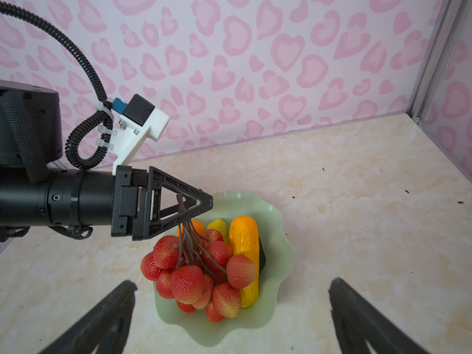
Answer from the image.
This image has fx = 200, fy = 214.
**Question:** Relative to the hand, does the pale mint-green wavy-rimmed bowl at (235, 203) fall on the left or right?
**Answer:** right

